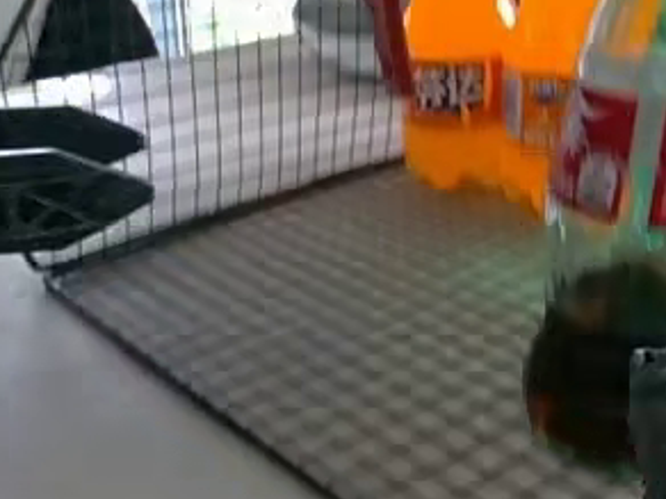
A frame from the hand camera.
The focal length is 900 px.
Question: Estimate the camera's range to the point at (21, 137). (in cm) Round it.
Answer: 34 cm

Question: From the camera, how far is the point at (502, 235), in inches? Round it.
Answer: 17 in

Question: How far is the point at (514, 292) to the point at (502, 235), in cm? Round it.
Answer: 5 cm

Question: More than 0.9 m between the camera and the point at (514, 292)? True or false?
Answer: false

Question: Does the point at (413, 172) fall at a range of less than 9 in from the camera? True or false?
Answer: false

